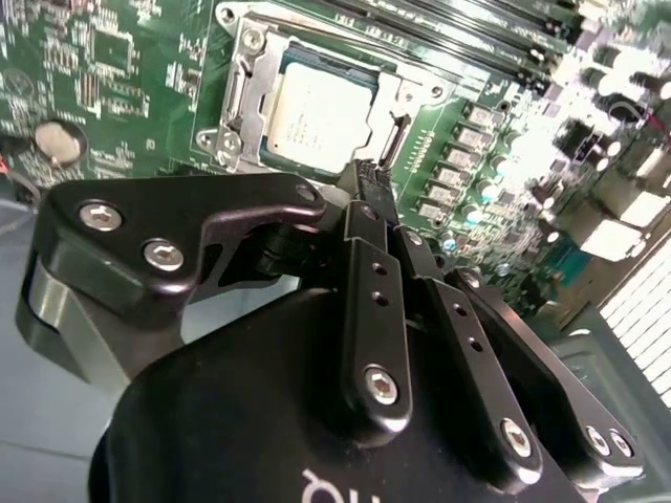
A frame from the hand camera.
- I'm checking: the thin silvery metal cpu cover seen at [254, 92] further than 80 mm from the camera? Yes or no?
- yes
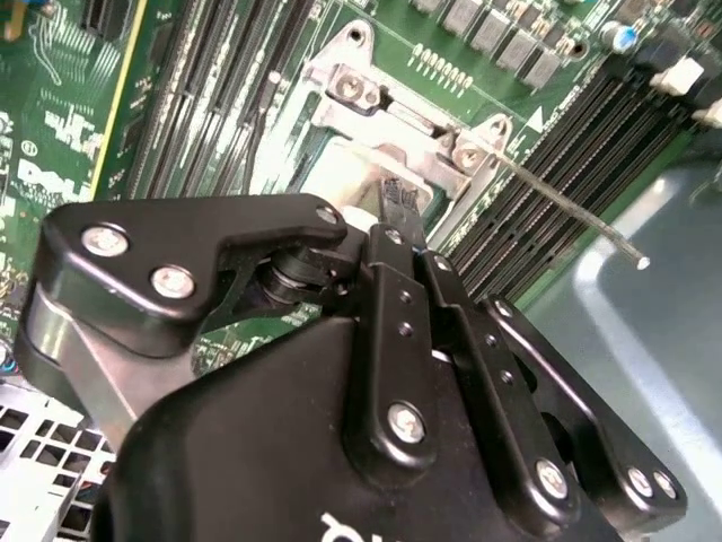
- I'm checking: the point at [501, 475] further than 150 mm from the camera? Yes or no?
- no
